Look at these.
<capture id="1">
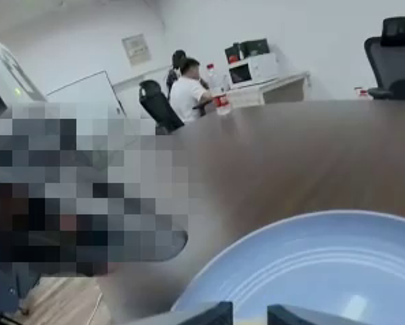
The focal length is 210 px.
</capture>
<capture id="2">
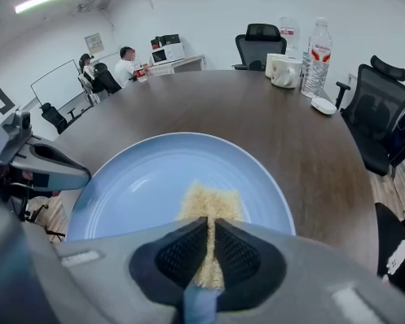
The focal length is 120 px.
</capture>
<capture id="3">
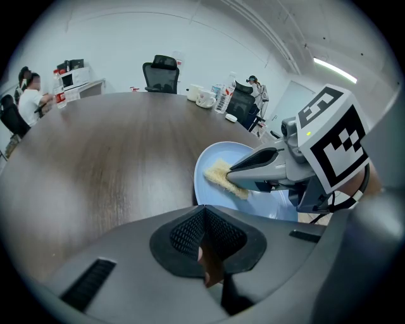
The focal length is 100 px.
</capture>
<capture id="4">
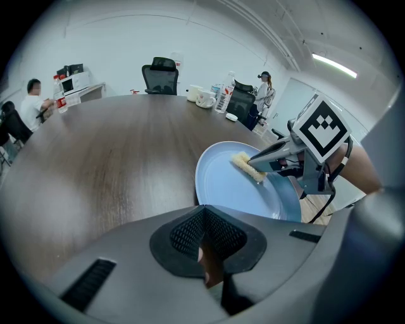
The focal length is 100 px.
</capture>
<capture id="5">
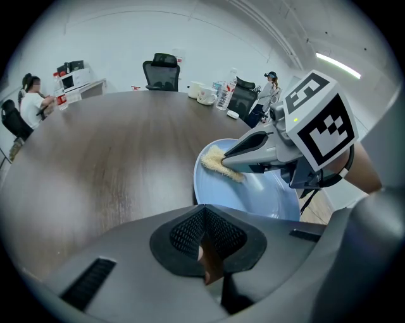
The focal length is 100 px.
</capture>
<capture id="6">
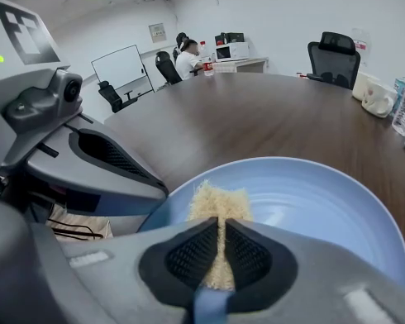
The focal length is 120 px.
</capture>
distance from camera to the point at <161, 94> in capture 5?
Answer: I'd estimate 19 inches.
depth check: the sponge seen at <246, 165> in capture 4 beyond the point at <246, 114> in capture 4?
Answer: No
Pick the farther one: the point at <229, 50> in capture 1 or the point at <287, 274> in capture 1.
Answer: I'd go with the point at <229, 50> in capture 1.
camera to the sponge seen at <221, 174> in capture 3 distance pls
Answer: 7 inches, roughly.
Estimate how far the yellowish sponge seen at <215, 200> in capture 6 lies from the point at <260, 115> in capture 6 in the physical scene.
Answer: About 9 inches apart.
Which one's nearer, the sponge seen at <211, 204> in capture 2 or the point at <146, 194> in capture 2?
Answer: Looks like the sponge seen at <211, 204> in capture 2.
